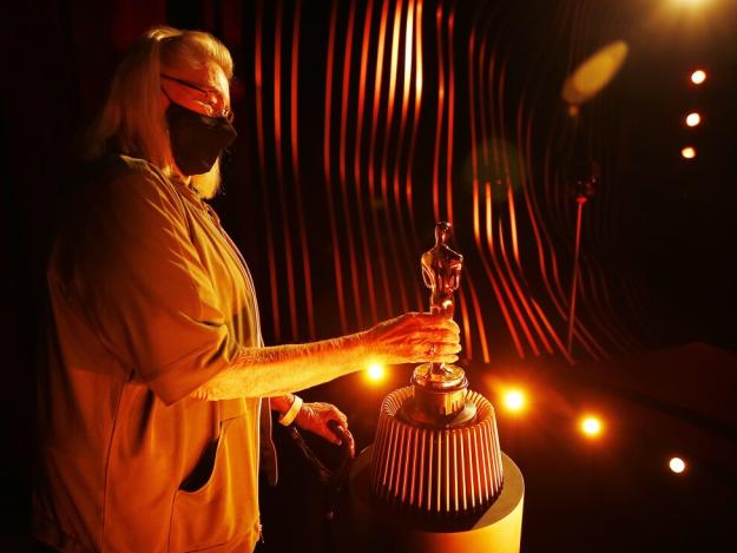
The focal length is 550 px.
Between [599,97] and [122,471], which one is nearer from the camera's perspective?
[122,471]

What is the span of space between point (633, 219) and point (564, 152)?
0.86 metres

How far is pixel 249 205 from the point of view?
2.36m

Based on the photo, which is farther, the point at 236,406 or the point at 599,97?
the point at 599,97

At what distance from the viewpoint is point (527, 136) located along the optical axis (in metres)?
3.53

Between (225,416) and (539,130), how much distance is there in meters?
3.09

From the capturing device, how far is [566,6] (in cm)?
337

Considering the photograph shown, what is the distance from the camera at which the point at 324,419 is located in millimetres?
1709

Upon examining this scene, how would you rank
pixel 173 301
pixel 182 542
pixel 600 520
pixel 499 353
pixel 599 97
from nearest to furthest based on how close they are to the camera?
pixel 173 301, pixel 182 542, pixel 600 520, pixel 499 353, pixel 599 97

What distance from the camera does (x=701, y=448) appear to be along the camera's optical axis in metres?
2.16

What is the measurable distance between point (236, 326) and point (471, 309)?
183 centimetres

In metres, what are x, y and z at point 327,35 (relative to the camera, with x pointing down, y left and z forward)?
(-1.05, 0.18, 2.45)

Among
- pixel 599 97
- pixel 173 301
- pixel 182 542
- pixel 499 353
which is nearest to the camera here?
pixel 173 301

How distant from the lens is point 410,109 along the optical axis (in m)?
2.85

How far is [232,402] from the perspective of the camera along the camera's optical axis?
4.29 ft

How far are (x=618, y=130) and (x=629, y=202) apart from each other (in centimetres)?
55

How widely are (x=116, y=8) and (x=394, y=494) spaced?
1810 mm

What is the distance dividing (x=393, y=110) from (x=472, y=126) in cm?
59

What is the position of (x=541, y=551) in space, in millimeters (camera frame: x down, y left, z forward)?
(1155, -730, 2283)

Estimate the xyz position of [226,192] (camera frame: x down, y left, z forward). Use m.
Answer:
(-0.36, 0.60, 2.38)

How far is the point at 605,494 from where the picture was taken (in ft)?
7.67

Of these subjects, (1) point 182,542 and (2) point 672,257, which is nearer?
(1) point 182,542

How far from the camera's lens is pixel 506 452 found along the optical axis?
2.44 m
